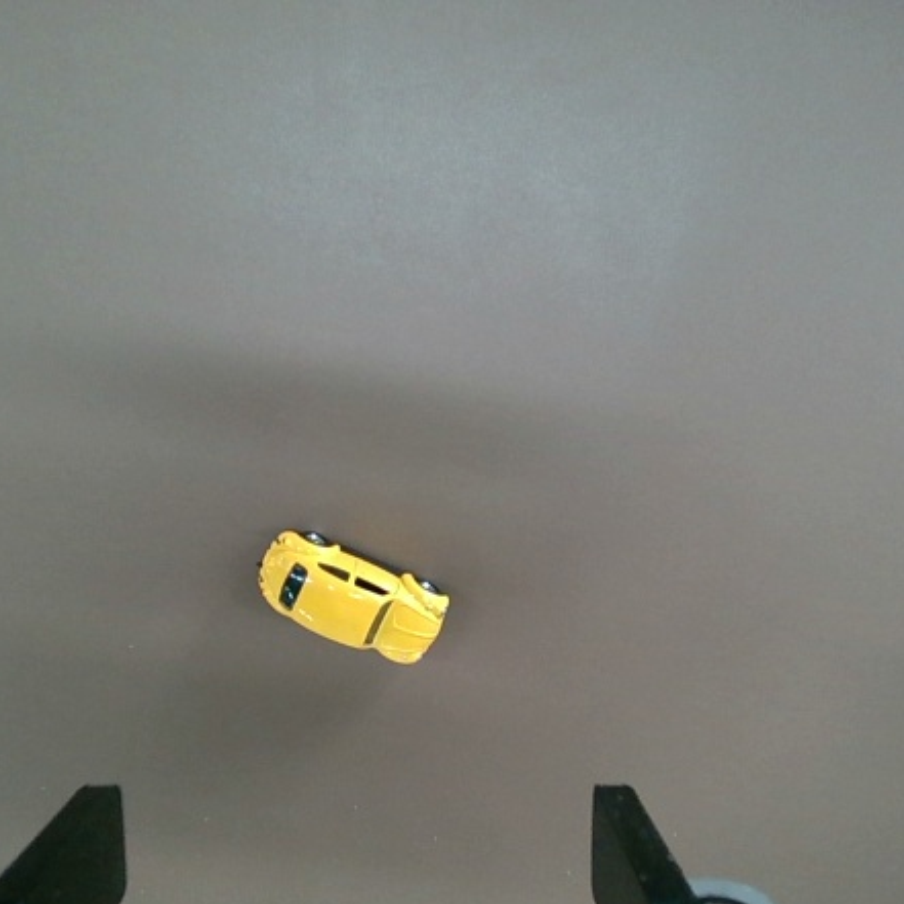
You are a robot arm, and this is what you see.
Input: Compute the lateral displacement of the yellow beetle car seen at (329, 589) from the center of the fingertips.
Output: Left: 3.3 centimetres
Input: How far forward is the yellow beetle car seen at (329, 589), measured from the fingertips along where the gripper points?
Output: 25.8 centimetres
